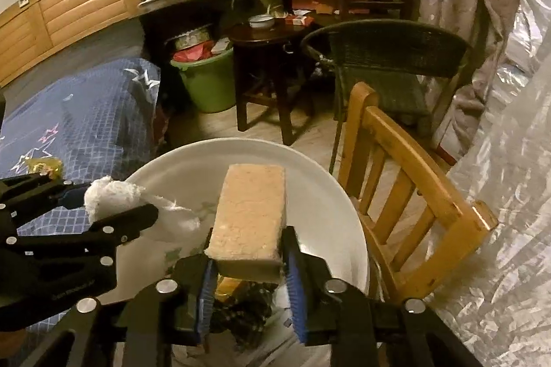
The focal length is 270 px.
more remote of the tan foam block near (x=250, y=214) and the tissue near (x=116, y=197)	tissue
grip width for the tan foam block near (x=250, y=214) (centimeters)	3
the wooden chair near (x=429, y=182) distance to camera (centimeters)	24
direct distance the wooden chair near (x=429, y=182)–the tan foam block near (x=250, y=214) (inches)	9
